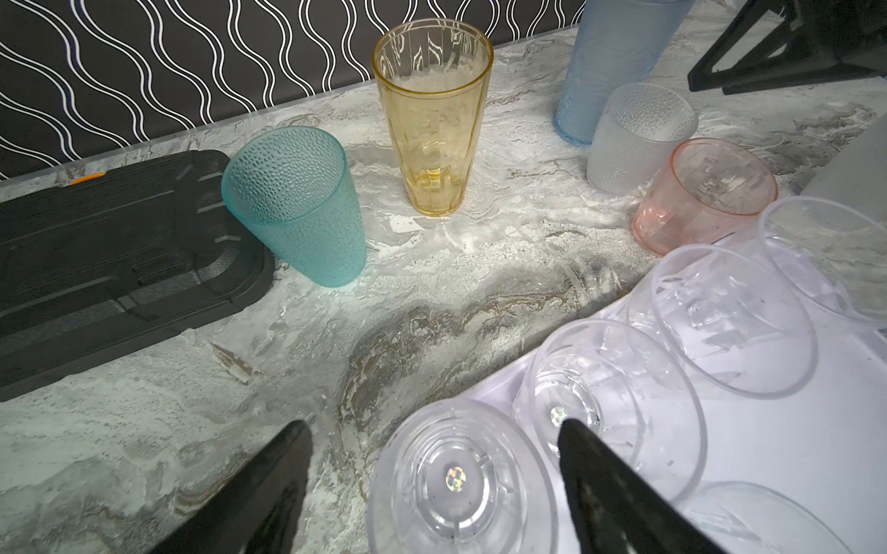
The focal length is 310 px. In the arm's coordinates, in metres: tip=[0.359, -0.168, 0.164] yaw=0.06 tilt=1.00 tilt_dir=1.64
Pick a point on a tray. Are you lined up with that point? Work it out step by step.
Tray: pixel (805, 445)
Where the gripper would land if lowered straight down: (439, 448)
Offset right in the image: about 0.258 m
Offset up in the image: about 0.000 m
Image right, in the arm's axes = (cos(yaw), sin(yaw)) = (cos(0.06), sin(0.06)) = (0.998, 0.060)
Image up, in the arm's axes = (-sin(yaw), cos(yaw)) = (-0.060, 0.998)
Move = offset right * image right + offset up * image up = 0.258 * (0.998, 0.060) + 0.000 * (-0.060, 0.998) = (0.257, 0.015) m
New position = tip + move = (0.359, -0.168) + (0.257, 0.015) = (0.616, -0.153) m
Distance to move = sqrt(0.257^2 + 0.015^2) = 0.257 m
Lined up (within 0.02 m)? 0.257 >= 0.02, so no
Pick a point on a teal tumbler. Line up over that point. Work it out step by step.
Teal tumbler: pixel (288, 185)
Where the gripper would land if lowered straight down: (439, 448)
Offset right in the image: about -0.115 m
Offset up in the image: about 0.163 m
Image right, in the arm's axes = (cos(yaw), sin(yaw)) = (cos(0.06), sin(0.06)) = (0.998, 0.060)
Image up, in the arm's axes = (-sin(yaw), cos(yaw)) = (-0.060, 0.998)
Move = offset right * image right + offset up * image up = -0.115 * (0.998, 0.060) + 0.163 * (-0.060, 0.998) = (-0.125, 0.156) m
New position = tip + move = (0.359, -0.168) + (-0.125, 0.156) = (0.234, -0.012) m
Distance to move = sqrt((-0.125)^2 + 0.156^2) = 0.200 m
Lined up before moving (within 0.02 m)? 0.200 >= 0.02, so no
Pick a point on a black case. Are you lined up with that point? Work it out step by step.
Black case: pixel (130, 258)
Where the gripper would land if lowered straight down: (439, 448)
Offset right in the image: about -0.226 m
Offset up in the image: about 0.113 m
Image right, in the arm's axes = (cos(yaw), sin(yaw)) = (cos(0.06), sin(0.06)) = (0.998, 0.060)
Image up, in the arm's axes = (-sin(yaw), cos(yaw)) = (-0.060, 0.998)
Move = offset right * image right + offset up * image up = -0.226 * (0.998, 0.060) + 0.113 * (-0.060, 0.998) = (-0.232, 0.099) m
New position = tip + move = (0.359, -0.168) + (-0.232, 0.099) = (0.127, -0.069) m
Distance to move = sqrt((-0.232)^2 + 0.099^2) = 0.252 m
Lined up (within 0.02 m)? 0.252 >= 0.02, so no
